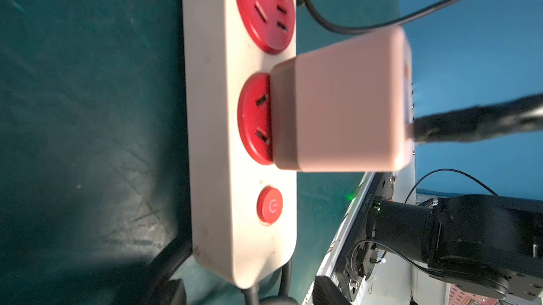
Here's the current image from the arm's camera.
Question: image from the wrist: is it up or down to get on the round button
Answer: Move the hand up.

